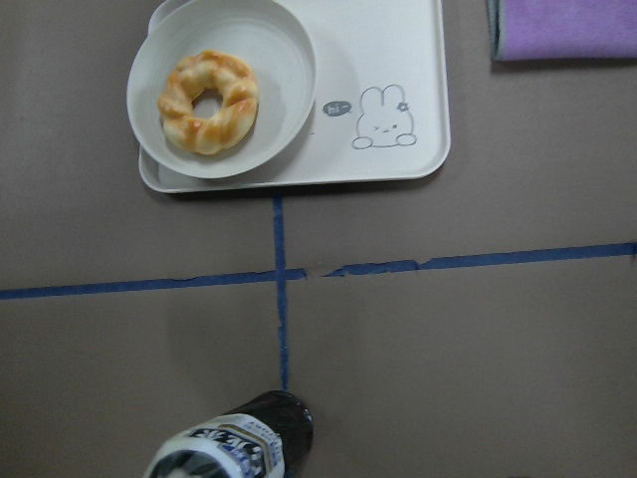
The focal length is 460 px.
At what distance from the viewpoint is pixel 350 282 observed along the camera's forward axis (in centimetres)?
41.4

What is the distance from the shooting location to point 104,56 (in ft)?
1.678

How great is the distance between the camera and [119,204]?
47.1cm

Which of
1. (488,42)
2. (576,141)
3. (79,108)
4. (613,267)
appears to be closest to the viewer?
(613,267)

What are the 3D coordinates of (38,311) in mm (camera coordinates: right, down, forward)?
(-285, 75, 465)

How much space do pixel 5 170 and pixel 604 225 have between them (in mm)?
601

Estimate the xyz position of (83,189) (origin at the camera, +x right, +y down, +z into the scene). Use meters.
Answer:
(-0.248, -0.050, 0.482)

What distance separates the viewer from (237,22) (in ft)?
1.483

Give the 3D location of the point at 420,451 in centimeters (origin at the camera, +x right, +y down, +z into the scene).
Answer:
(8.3, 17.6, 37.7)

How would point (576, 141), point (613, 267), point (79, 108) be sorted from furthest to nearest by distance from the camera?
point (79, 108)
point (576, 141)
point (613, 267)

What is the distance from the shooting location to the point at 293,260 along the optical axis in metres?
0.427

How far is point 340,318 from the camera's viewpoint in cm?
40.9

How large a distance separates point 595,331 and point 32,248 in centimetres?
53.8

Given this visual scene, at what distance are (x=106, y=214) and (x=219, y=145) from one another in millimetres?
152

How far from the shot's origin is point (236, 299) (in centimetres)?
43.0

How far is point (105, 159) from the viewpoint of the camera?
485 mm

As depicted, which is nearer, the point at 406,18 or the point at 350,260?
the point at 350,260

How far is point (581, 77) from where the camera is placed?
0.412 meters

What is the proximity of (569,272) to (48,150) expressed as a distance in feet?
1.744

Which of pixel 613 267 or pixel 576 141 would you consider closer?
pixel 613 267

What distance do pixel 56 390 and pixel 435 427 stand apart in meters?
0.357

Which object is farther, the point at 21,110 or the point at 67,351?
the point at 21,110

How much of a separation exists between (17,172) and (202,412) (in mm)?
333
